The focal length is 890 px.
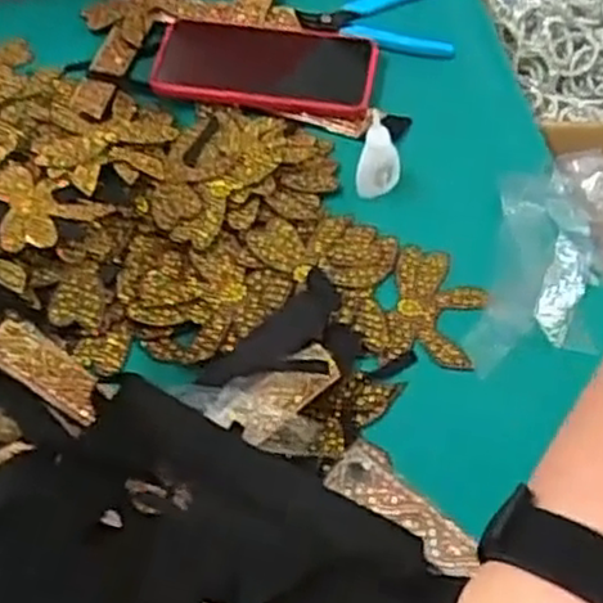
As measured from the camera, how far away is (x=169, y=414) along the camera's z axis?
458 millimetres

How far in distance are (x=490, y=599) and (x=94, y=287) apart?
37.6 cm

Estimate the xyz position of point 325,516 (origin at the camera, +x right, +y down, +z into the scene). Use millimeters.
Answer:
(13, 104, 442)

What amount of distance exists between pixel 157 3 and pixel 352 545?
0.48 m

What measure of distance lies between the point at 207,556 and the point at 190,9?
46.2 cm

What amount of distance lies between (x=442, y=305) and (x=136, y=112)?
10.69 inches

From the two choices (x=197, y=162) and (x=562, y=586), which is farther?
(x=197, y=162)

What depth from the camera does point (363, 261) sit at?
0.59 meters

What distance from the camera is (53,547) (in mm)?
409

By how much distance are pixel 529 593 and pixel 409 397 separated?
266 mm

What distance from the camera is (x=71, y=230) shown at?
0.60 metres

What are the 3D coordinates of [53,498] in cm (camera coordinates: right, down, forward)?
(-11.0, 8.8, 42.2)

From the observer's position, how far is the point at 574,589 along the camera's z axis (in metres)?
0.28

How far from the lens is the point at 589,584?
0.28 meters

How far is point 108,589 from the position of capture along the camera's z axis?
0.40m

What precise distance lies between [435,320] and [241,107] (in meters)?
0.22

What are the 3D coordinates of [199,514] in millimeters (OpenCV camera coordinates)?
(-43, 93, 403)

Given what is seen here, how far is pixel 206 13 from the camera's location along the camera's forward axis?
2.314 ft

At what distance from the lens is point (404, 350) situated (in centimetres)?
56.4
